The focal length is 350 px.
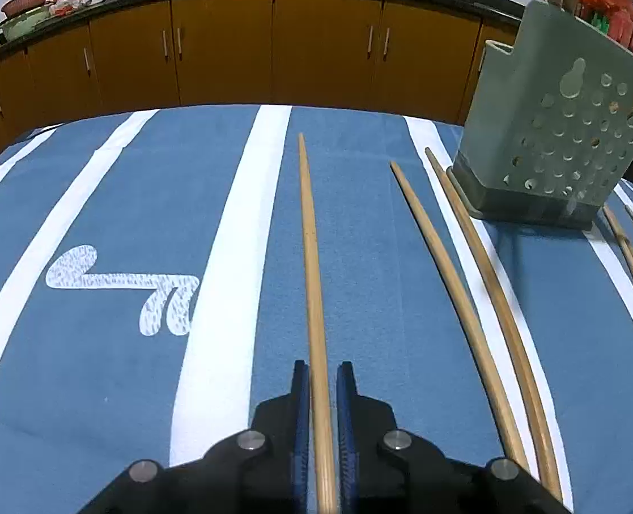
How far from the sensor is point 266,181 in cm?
21.9

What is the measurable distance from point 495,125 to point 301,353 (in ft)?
0.544

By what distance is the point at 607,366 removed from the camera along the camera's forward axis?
13.4 cm

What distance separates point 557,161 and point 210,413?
23.5 centimetres

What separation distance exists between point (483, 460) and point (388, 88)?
4.509 feet

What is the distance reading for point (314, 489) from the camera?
9.9 centimetres

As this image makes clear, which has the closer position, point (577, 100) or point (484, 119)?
point (577, 100)

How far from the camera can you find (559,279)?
177 mm

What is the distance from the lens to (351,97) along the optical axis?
50.24 inches

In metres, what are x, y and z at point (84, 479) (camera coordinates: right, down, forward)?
(-0.088, 0.080, 0.088)

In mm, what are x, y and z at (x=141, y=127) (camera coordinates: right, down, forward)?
(-159, -122, 274)

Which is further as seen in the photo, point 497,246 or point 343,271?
point 497,246

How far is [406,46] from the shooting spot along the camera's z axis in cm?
110.2

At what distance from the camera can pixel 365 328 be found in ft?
0.479

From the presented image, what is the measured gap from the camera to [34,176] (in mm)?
224

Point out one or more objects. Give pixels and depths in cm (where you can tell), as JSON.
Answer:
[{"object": "green perforated utensil holder", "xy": [556, 145], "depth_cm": 16.7}, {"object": "long wooden chopstick", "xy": [311, 259], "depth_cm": 17.1}, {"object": "round table", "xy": [12, 373]}]

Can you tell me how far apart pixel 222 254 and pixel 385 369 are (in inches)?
3.81

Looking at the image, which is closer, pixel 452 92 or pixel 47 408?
pixel 47 408
